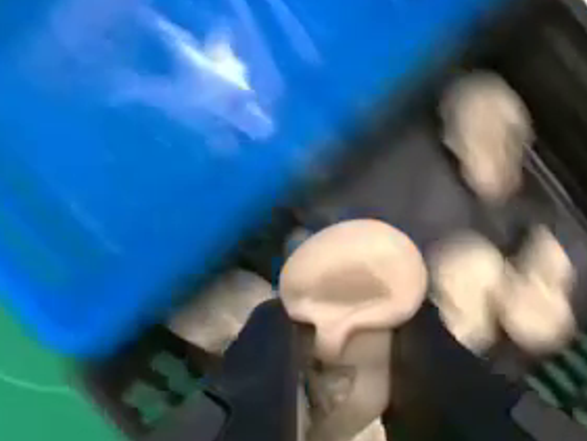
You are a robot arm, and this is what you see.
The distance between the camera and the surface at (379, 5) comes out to 20.9 cm.
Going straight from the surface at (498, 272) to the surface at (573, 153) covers 4.3 cm.
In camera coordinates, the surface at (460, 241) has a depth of 21.4 cm.
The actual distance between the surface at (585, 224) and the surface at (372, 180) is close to 7.0 cm.
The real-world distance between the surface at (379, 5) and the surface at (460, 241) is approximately 7.8 cm.
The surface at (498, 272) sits 20.3 cm from the camera.
